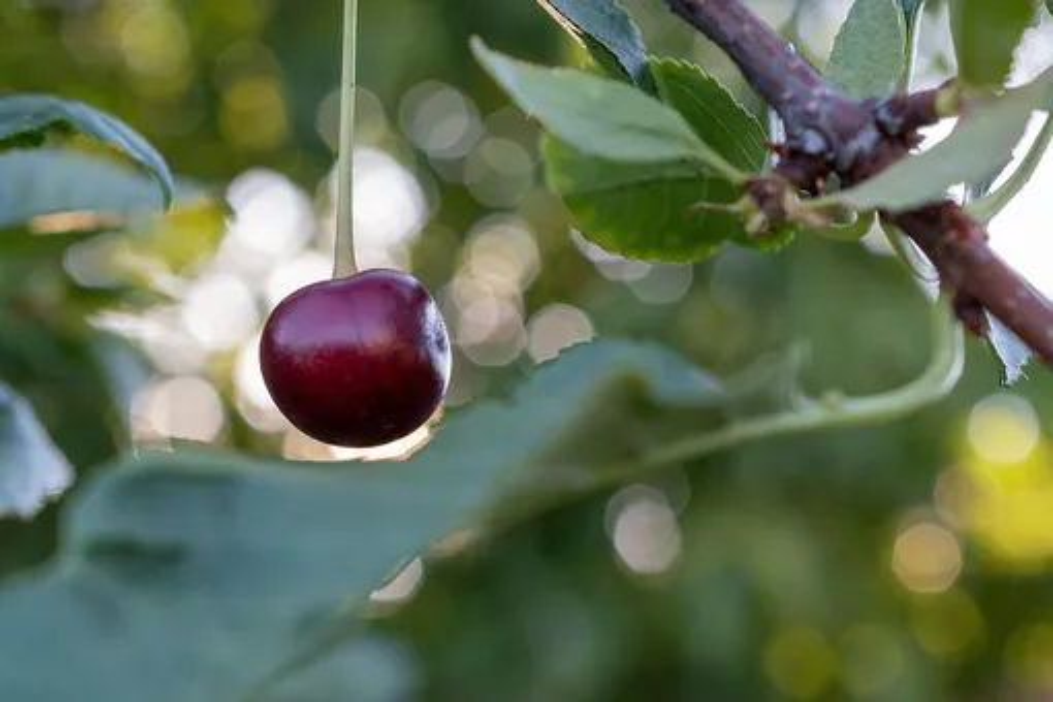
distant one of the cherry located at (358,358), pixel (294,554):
The cherry located at (358,358)
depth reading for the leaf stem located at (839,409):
219 mm
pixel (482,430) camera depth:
176 mm
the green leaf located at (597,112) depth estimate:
205 mm
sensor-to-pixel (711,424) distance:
209 mm
